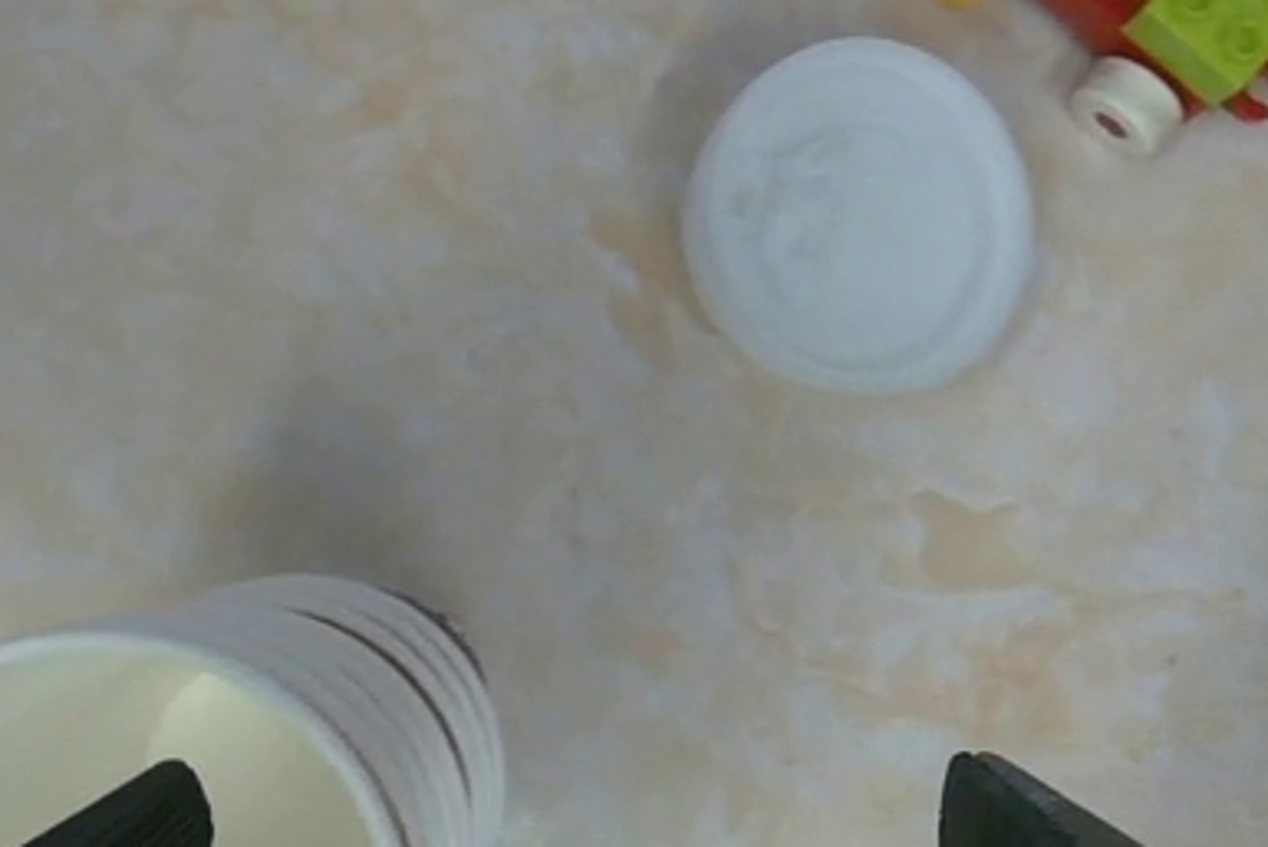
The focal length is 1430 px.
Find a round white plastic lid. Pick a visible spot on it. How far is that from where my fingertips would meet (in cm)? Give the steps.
Where the fingertips would meet: at (573, 792), depth ≈ 14.9 cm
Round white plastic lid: at (854, 196), depth ≈ 37.7 cm
Ahead = object depth - fingertip depth = 37.7 - 14.9 = 22.8 cm
Right of the fingertips ≈ 7.4 cm
Down from the fingertips ≈ -12.8 cm
Distance = √(ahead² + right² + down²) = √(22.8² + 7.4² + (-12.8)²) = 27.2 cm
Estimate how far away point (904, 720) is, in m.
0.421
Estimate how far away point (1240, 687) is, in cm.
41.7
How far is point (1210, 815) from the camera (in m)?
0.420
